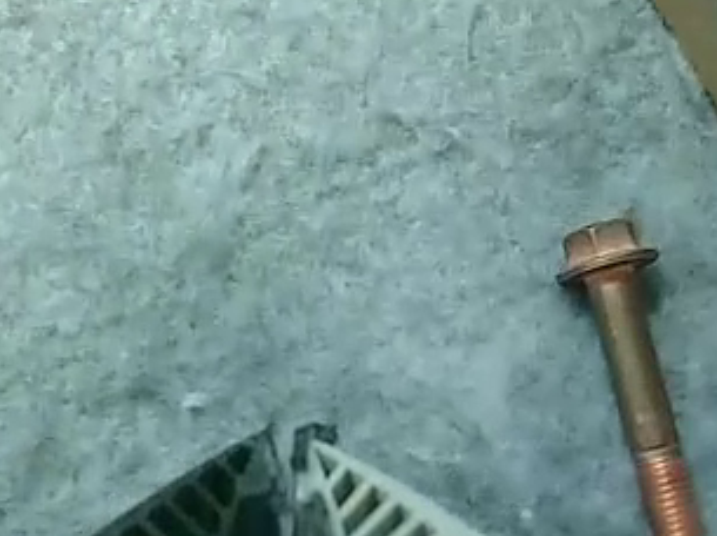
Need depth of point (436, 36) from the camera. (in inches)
9.5 inches
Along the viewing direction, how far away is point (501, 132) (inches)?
9.2 inches
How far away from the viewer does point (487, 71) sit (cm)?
23.8 centimetres
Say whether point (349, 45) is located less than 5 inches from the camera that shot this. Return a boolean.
false
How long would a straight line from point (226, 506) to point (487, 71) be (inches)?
5.8 inches
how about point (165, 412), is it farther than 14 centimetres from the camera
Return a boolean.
true
